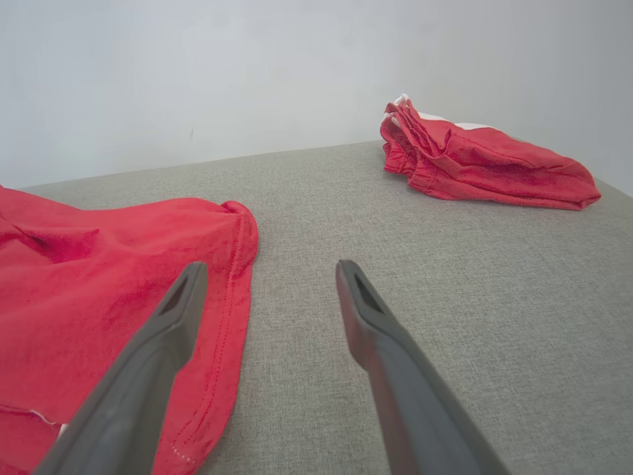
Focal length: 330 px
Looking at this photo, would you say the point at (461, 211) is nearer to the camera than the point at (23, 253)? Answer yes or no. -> no
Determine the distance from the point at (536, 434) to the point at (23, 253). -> 33.5 centimetres
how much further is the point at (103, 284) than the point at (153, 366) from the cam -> 11.3 centimetres
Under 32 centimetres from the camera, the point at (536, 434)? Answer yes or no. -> yes
